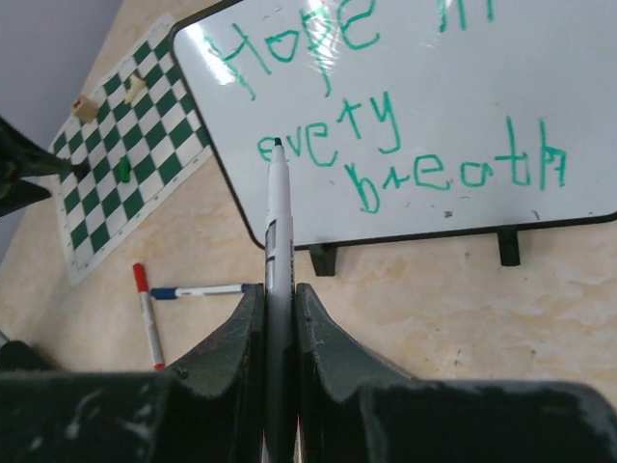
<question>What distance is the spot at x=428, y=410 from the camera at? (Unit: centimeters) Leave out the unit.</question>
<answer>3.3</answer>
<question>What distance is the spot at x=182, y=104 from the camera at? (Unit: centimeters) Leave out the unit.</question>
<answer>57.6</answer>
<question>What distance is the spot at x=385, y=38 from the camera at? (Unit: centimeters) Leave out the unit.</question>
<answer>26.7</answer>
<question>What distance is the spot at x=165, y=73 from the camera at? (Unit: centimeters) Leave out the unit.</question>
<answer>62.3</answer>
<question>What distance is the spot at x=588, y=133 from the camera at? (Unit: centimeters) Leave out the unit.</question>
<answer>25.9</answer>
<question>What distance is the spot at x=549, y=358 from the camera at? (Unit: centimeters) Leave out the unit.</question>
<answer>28.8</answer>
